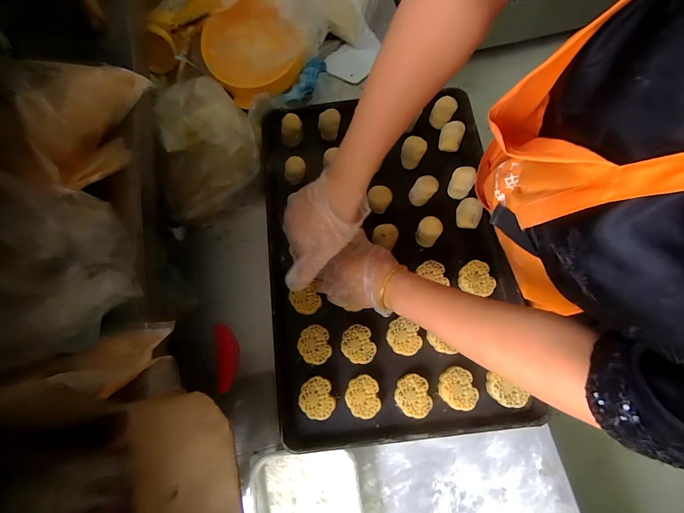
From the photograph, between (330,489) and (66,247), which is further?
(330,489)

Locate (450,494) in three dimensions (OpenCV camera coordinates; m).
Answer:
(0.172, 0.378, 0.506)

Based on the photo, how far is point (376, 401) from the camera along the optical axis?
48.0 centimetres

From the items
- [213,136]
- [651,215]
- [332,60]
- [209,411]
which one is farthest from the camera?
[332,60]

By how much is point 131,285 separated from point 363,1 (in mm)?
762

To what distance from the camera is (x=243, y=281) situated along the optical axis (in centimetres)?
62.0

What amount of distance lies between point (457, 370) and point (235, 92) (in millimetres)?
671

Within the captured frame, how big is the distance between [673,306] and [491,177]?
31.7 cm

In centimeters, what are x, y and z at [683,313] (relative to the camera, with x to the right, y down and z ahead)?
(20.0, 3.3, 18.6)

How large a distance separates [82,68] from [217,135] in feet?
0.638

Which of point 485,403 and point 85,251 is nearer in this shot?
point 85,251

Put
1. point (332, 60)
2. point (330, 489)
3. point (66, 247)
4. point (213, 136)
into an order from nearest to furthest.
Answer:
point (66, 247) → point (330, 489) → point (213, 136) → point (332, 60)

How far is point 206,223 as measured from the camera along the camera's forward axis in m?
0.632

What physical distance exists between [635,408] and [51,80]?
0.657m

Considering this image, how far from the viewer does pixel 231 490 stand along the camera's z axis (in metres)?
0.239

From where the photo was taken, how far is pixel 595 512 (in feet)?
3.894

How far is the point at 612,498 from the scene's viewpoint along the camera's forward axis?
3.982 ft

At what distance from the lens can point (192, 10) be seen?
2.153 feet

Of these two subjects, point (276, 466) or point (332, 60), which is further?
point (332, 60)

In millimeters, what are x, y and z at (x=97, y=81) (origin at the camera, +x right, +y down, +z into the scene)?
(-312, -223, 405)

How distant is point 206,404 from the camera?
257mm

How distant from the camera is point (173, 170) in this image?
542mm

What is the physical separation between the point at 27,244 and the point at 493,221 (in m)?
0.525
